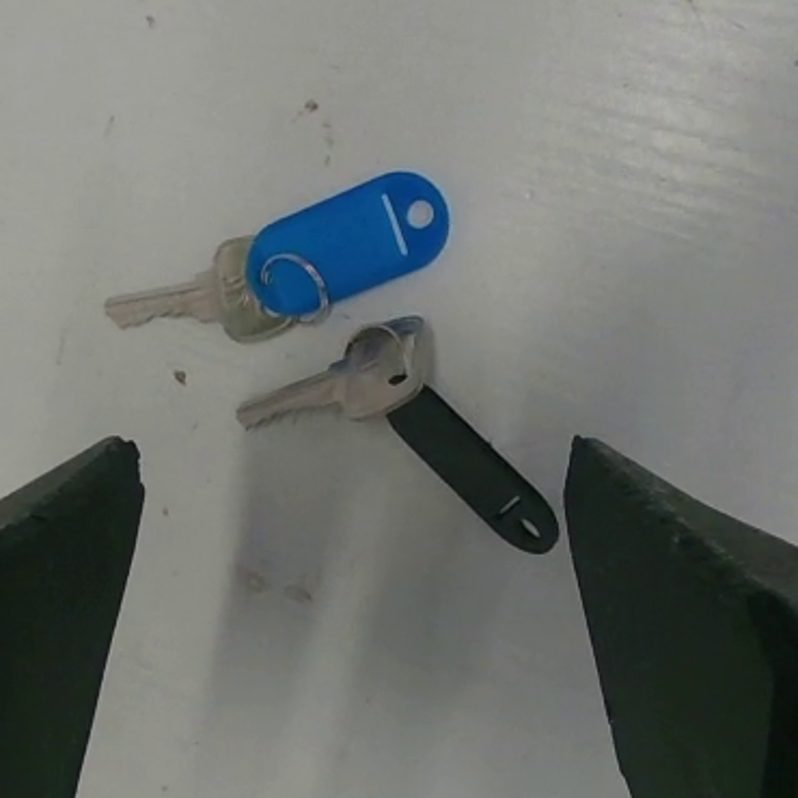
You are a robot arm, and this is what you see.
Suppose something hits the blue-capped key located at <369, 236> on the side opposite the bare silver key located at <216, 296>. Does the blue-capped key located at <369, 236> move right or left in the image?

left

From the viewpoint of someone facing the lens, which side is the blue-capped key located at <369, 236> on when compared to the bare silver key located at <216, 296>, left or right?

left

